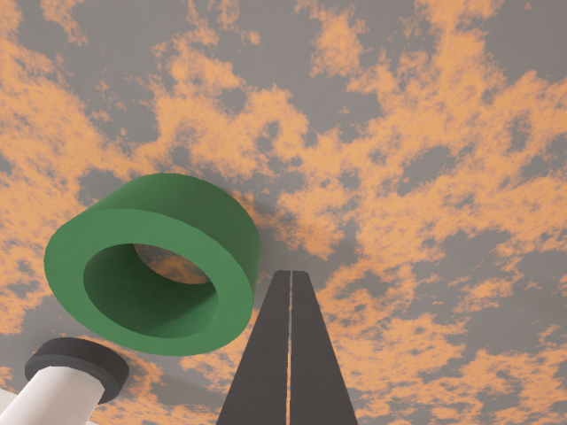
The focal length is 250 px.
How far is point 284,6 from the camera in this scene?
115 mm

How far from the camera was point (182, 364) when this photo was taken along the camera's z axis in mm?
259

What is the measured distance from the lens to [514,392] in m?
0.27

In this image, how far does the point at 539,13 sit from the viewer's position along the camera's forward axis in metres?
0.11

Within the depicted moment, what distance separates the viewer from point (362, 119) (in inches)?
5.43

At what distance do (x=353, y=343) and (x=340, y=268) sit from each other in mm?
96

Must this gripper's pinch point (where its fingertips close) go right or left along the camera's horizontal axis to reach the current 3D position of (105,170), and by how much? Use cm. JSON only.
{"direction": "left", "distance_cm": 11.5}

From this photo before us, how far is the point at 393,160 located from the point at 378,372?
0.23 m

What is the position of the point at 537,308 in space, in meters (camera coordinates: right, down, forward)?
(0.214, 0.081, 0.208)

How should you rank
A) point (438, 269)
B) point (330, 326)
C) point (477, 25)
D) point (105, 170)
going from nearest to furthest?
point (477, 25) < point (105, 170) < point (438, 269) < point (330, 326)

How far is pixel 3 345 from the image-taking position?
0.817 feet

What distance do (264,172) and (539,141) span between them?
0.526 feet

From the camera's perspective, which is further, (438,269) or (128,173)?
(438,269)

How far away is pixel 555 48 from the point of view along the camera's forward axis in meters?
0.12

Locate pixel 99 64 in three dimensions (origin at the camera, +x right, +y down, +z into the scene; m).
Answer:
(-0.095, -0.077, 0.127)

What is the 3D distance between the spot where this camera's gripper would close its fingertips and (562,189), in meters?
0.19

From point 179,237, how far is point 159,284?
0.10 m

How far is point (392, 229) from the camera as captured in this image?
0.17 meters

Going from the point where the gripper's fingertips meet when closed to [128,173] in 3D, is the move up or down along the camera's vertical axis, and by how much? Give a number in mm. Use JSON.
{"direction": "up", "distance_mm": 48}

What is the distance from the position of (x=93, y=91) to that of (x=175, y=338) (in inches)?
6.05

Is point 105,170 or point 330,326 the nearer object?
point 105,170

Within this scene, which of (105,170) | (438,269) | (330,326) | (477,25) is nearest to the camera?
(477,25)

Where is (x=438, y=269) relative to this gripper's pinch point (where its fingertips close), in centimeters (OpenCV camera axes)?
(11.7, 2.0, 9.4)

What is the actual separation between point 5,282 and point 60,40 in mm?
206

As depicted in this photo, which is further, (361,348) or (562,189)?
(361,348)

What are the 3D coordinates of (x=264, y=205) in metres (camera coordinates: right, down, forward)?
(-0.013, -0.004, 0.166)

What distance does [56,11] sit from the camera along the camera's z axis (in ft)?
0.38
